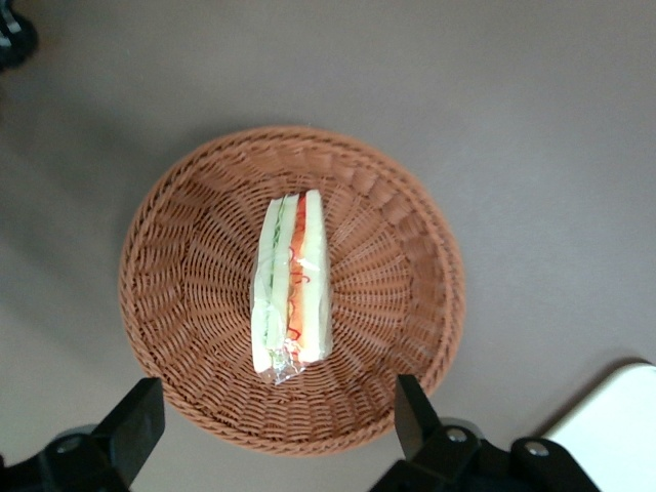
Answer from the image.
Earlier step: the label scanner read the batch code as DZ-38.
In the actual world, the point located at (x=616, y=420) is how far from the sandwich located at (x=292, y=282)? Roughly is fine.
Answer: About 367mm.
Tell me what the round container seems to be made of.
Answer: Woven wicker or a similar material
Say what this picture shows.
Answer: A wrapped sandwich lies in a round brown woven basket on a grey surface, with black gripper fingers at the bottom of the view.
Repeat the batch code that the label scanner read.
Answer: The batch code was DZ-38.
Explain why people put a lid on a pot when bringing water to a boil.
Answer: A lid traps heat and steam, so the water boils sooner.
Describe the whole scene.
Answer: A round brown basket sits on a plain grey surface with a clear-wrapped sandwich inside it. Two black gripper fingers reach in from the bottom edge. Part of a white object with a rounded corner shows at the lower right, and a small part of something black is at the top left.
